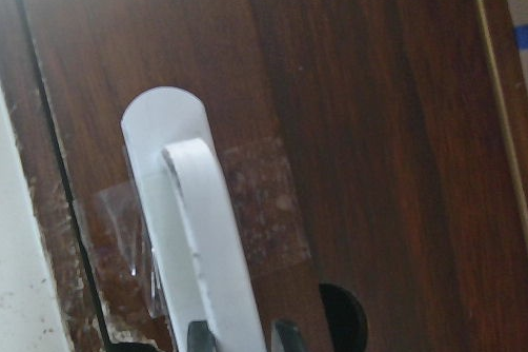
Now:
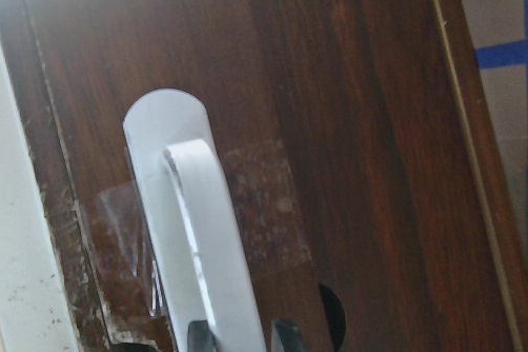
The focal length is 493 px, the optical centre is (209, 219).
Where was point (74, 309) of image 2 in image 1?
[67, 318]
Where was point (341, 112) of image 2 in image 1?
[366, 97]
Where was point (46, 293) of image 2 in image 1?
[37, 300]
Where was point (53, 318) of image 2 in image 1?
[44, 328]
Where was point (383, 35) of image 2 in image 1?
[414, 10]
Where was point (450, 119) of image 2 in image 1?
[486, 105]
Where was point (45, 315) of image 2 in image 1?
[36, 324]
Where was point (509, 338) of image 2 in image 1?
out of view
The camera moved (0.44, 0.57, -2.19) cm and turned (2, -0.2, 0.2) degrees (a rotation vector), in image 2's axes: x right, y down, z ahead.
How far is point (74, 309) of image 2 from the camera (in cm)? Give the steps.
Same point in image 1: (67, 318)
Lens distortion: small
Corrected for the turn = (67, 318) rotated by (-2, 0.2, -0.2) degrees = (68, 336)
Shift in y = 336 - 309 = 27 px
Pixels from centre = 336 - 219 = 117 px
Depth = (focal length * move down - pixels from centre * move ahead) / shift = (493 * 0.57 - 117 * (-2.19)) / 27 = (281.01 - (-256.23)) / 27 = 537.24 / 27 = 19.9 cm
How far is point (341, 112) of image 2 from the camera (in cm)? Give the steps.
Same point in image 1: (366, 97)
Lens distortion: small
Corrected for the turn = (366, 97) rotated by (-2, 0.2, -0.2) degrees = (366, 114)
Shift in x = 366 - 341 = 25 px
Pixels from centre = 366 - 209 = 157 px
Depth = (focal length * move right - pixels from centre * move ahead) / shift = (493 * 0.44 - 157 * (-2.19)) / 25 = (216.92 - (-343.83)) / 25 = 560.75 / 25 = 22.4 cm
